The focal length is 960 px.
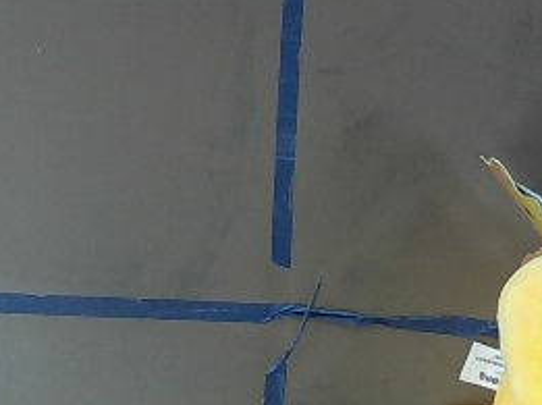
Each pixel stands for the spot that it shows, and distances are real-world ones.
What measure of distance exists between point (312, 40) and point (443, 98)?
0.069m

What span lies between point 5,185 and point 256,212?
0.401 feet

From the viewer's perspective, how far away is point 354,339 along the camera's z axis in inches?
18.63

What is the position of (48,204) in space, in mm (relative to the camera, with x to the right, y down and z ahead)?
(-108, 1, 465)

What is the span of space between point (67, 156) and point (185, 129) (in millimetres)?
59

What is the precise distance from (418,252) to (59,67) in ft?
0.639

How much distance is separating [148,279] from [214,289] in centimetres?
3.3

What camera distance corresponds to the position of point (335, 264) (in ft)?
1.551

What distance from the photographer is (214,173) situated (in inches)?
18.49

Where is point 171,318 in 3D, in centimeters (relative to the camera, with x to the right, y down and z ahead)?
(-4.9, 5.7, 46.8)

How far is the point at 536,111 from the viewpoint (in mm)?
479

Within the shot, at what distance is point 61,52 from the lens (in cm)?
46.5

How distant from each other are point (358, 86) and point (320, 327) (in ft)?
0.386

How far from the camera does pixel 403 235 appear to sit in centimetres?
47.5

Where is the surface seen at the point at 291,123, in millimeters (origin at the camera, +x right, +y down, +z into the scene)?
(10, -37, 472)

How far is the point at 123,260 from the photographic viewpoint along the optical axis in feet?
1.531

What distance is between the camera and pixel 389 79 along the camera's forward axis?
1.558ft

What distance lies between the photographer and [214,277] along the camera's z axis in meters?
0.469
